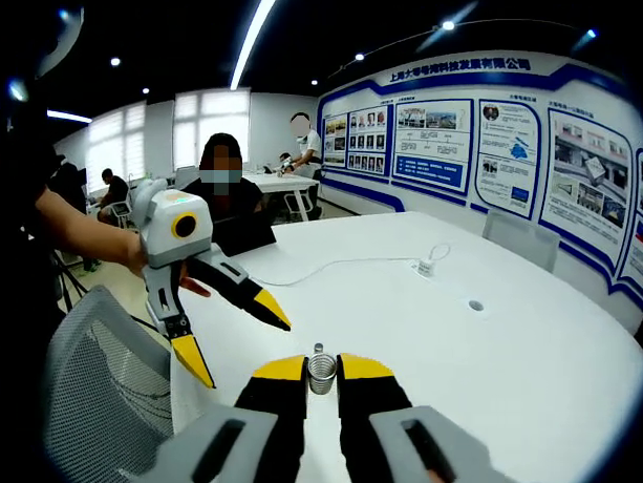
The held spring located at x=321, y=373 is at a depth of 11 cm.
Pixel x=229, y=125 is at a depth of 377 cm.
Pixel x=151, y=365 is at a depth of 23 cm.
